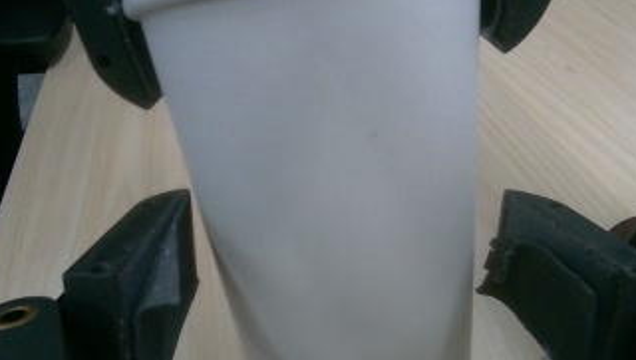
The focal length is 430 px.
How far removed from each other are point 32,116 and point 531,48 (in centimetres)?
37.5

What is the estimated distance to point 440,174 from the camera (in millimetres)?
64

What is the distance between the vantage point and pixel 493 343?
0.182 metres

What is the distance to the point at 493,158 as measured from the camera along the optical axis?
261 mm

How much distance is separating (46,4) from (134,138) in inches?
6.79

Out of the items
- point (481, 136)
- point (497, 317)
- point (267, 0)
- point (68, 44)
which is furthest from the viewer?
point (68, 44)

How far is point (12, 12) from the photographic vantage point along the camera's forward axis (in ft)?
1.089

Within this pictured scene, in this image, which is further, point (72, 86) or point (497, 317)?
point (72, 86)

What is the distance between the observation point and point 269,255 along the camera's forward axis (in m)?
0.066

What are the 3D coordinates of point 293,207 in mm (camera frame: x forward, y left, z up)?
(61, 4, -4)

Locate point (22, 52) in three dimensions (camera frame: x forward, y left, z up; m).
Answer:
(0.312, 0.218, 0.094)

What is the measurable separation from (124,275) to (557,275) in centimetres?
6.9

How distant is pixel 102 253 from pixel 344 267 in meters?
0.036

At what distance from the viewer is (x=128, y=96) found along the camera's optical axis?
86mm

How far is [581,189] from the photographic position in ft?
0.801

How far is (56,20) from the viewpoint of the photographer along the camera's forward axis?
33.2cm

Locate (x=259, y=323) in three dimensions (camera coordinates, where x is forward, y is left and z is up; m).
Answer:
(0.076, 0.010, -0.025)

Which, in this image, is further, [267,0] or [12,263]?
[12,263]

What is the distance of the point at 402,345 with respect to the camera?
7.4cm

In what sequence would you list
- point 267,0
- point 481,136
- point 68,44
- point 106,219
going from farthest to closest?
point 68,44 → point 481,136 → point 106,219 → point 267,0

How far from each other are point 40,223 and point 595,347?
0.245 metres

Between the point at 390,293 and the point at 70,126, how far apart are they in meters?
0.277

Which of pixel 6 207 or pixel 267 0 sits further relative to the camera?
pixel 6 207
